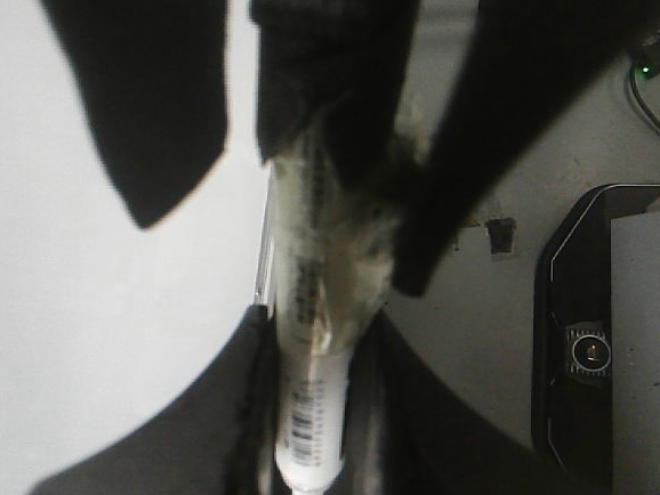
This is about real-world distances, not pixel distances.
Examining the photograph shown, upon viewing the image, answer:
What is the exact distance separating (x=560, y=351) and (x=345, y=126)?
863 mm

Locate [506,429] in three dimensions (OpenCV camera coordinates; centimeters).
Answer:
(28.8, 29.7, 94.3)

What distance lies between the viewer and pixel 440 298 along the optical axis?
101.0 centimetres

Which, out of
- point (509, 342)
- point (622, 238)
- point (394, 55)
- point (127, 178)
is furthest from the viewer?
point (509, 342)

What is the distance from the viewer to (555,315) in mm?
877

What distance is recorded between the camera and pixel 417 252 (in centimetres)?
9.6

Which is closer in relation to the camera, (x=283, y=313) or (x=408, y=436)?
(x=408, y=436)

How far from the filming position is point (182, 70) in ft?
0.23

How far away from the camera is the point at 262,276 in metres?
0.33

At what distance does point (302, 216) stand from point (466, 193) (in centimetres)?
3.0

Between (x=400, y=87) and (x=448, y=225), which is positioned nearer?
(x=400, y=87)

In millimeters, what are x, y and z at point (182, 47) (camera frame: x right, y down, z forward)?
(-18, -24, 66)

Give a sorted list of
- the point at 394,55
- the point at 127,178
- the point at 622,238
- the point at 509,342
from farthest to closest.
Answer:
the point at 509,342, the point at 622,238, the point at 127,178, the point at 394,55

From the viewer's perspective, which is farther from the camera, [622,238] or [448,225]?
[622,238]

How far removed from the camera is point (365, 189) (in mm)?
76

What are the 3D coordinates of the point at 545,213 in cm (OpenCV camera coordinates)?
(37.6, -5.9, 98.9)

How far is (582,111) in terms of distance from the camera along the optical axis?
39.49 inches

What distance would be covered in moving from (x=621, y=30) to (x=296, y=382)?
75 mm

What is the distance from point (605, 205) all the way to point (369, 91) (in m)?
0.88

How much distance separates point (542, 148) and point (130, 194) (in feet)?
3.35

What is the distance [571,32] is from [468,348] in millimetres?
958

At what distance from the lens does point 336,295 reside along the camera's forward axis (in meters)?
0.09

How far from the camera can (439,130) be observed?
0.276 ft
